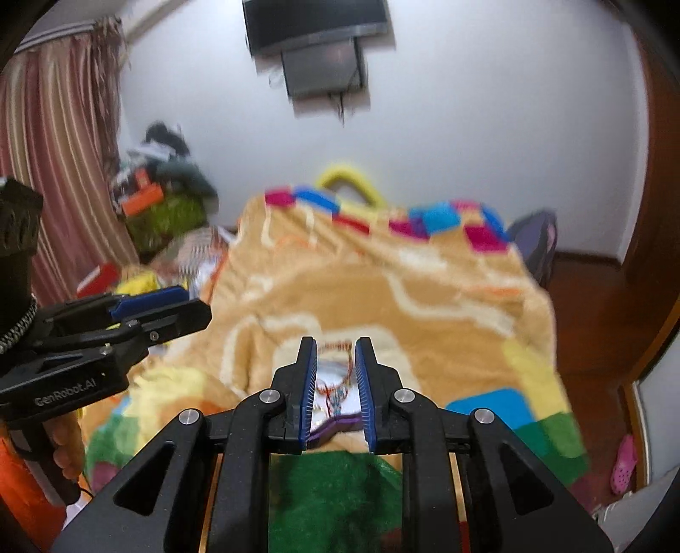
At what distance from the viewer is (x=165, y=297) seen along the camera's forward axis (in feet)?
0.51

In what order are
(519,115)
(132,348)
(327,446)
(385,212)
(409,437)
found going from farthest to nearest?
(519,115), (385,212), (327,446), (132,348), (409,437)

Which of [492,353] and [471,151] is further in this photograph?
[471,151]

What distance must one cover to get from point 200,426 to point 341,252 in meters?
0.48

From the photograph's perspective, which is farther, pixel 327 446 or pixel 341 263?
pixel 341 263

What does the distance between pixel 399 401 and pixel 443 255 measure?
0.61 meters

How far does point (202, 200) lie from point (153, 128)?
2.396 ft

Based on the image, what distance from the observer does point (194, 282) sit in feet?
2.42

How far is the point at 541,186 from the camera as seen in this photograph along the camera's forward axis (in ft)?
3.49

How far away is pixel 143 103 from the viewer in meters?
1.28

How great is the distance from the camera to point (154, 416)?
0.22 metres

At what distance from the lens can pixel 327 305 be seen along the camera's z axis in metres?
0.38

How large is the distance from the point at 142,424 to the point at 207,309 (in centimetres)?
22.1

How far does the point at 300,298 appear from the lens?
40.6 centimetres

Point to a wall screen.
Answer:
(318, 21)

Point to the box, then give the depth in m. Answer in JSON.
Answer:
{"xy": [336, 423], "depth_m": 0.230}

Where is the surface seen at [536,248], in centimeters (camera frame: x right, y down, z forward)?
(103.1, -16.7, 101.5)

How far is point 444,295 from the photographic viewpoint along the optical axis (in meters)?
0.39

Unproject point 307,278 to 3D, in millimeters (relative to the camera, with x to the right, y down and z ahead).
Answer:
(-39, -6, 429)
